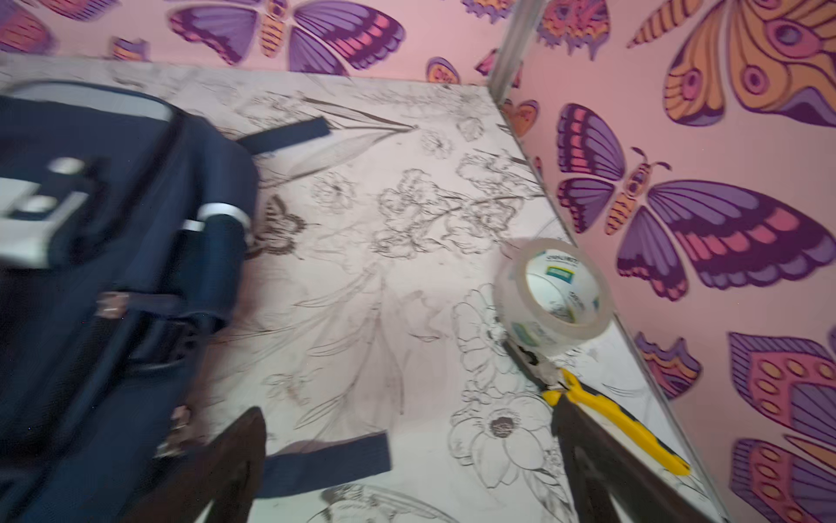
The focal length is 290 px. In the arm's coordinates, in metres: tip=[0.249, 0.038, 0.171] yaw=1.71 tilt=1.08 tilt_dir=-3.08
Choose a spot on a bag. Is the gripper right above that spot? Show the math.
Bag: at (129, 188)
Going straight down, the gripper lands at: (377, 453)
Gap right in the picture ≈ -0.186 m
Gap up in the picture ≈ 0.143 m
Picture right, in the arm's axes = (cos(yaw), sin(yaw)) = (cos(1.71), sin(1.71)) = (-0.139, 0.990)
Picture up, in the arm's axes = (-sin(yaw), cos(yaw)) = (-0.990, -0.139)
Move = gap right * picture right + gap up * picture up = -0.186 * (-0.139, 0.990) + 0.143 * (-0.990, -0.139) = (-0.116, -0.204) m
New position = tip + move = (0.249, 0.038) + (-0.116, -0.204) = (0.133, -0.166) m
Length of the move = sqrt((-0.116)^2 + (-0.204)^2) = 0.235 m
Lined up (within 0.02 m)? 0.235 >= 0.02, so no
